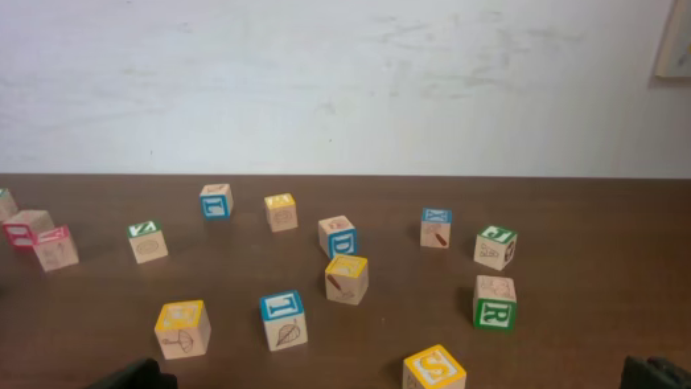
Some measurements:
width (the W-sided cube at 497,237) (cm) = 3.5
the green R-sided cube at 493,307 depth value (cm) = 33.6
the green R-sided cube at 493,307 - width (cm) = 3.2
depth of the W-sided cube at 497,237 (cm) = 41.1
